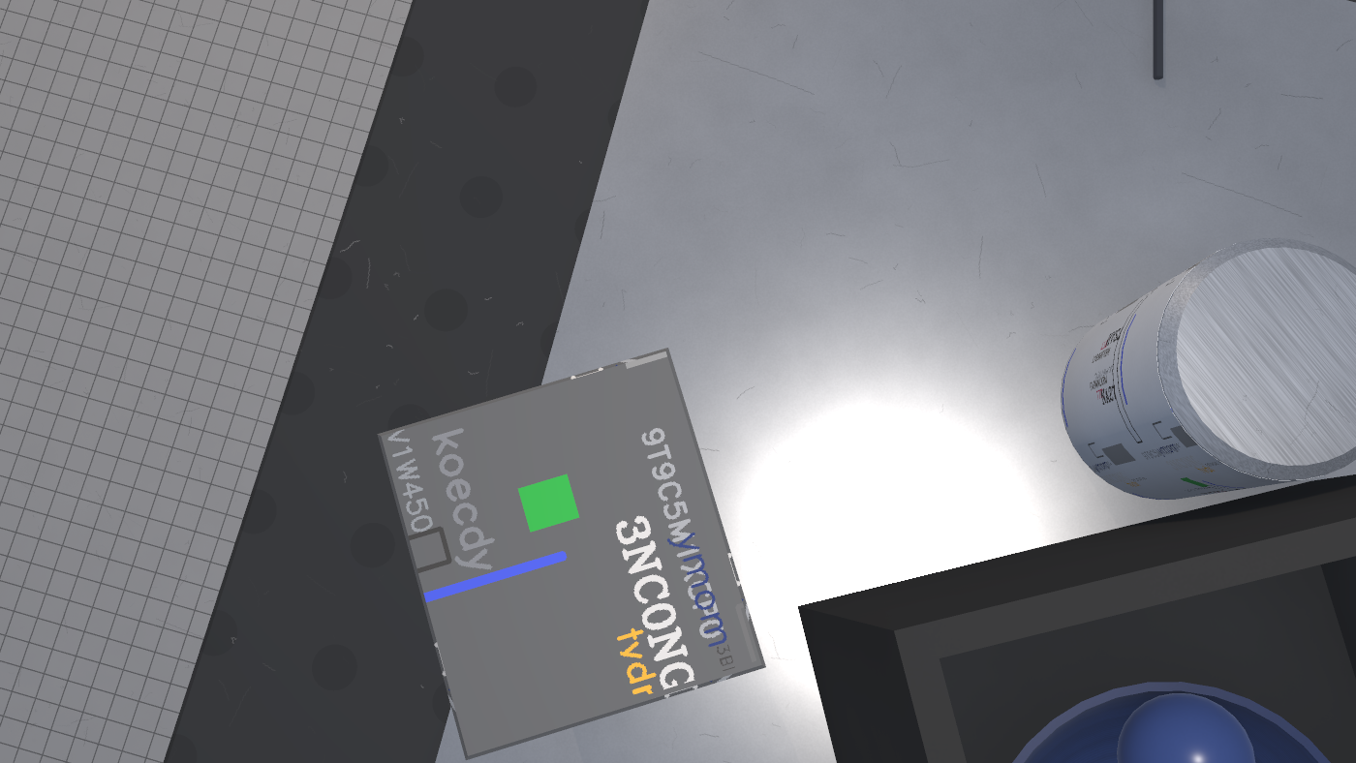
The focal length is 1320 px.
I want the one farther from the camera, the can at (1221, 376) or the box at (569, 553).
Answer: the can
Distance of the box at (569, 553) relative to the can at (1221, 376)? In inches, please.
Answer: 8.6 inches
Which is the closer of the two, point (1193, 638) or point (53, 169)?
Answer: point (1193, 638)
